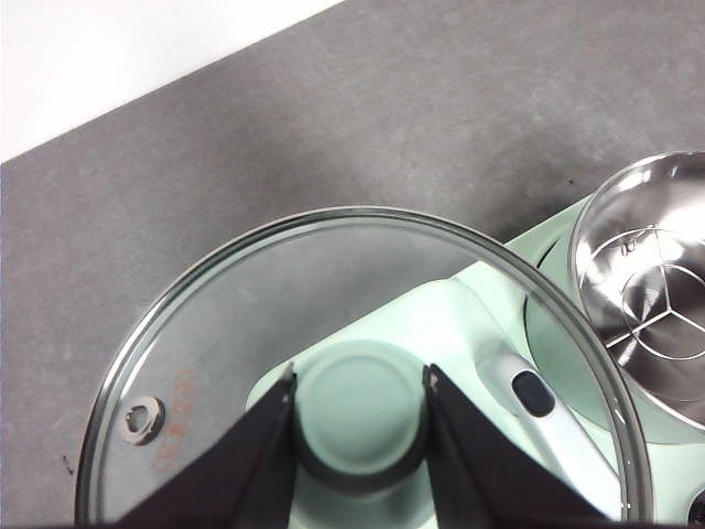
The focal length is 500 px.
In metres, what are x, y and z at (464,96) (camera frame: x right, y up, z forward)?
(0.097, 0.158, 0.471)

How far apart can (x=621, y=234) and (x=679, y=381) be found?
102 mm

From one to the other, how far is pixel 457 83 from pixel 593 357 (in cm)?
38.4

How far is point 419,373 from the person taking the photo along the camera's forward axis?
107 millimetres

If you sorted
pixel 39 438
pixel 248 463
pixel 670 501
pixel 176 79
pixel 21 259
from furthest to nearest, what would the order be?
pixel 176 79, pixel 21 259, pixel 39 438, pixel 670 501, pixel 248 463

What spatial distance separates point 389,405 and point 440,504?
0.02 metres

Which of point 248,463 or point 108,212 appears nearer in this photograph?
point 248,463

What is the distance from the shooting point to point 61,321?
40.7 cm

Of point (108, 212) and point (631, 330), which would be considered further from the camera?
point (108, 212)

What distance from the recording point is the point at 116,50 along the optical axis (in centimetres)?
42.5

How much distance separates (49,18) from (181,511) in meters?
0.42

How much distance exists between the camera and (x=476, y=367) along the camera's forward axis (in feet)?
0.97

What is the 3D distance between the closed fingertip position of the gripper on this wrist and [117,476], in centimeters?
8.3

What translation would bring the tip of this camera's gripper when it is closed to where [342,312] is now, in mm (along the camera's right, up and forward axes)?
(-14, -4, 234)

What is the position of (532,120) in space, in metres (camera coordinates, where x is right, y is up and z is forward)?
(0.157, 0.132, 0.459)

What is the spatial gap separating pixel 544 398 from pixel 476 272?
11.4 cm

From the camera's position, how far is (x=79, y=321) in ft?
1.33

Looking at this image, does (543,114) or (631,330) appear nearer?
(631,330)

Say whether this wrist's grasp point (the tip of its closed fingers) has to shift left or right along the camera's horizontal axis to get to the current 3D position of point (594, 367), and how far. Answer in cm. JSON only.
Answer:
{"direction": "right", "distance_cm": 6.8}

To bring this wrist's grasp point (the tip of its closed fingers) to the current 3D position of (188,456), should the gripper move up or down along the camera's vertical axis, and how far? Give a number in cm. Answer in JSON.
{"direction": "down", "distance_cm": 4.2}

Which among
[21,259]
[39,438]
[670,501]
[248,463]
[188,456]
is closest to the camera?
[248,463]

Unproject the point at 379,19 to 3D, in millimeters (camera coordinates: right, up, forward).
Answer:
(19, 248, 506)

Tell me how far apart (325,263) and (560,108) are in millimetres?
262

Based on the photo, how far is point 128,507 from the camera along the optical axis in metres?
0.15

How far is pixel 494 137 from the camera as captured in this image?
1.491ft

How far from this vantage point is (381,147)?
455 millimetres

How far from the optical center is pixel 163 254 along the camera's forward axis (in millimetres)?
424
